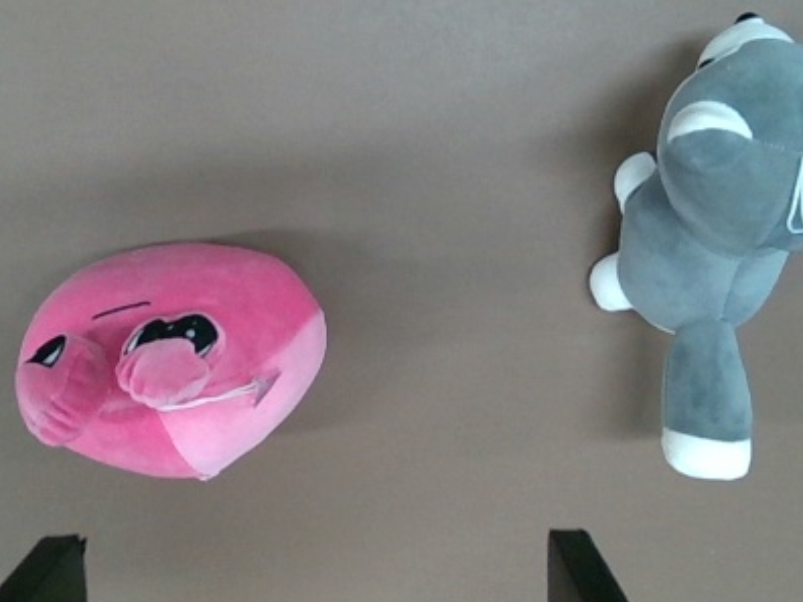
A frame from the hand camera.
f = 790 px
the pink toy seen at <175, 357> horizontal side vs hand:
left
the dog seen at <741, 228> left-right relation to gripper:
right
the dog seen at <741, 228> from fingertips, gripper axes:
right by 8.5 inches / up by 1.8 inches / forward by 10.6 inches
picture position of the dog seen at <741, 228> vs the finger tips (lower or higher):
higher
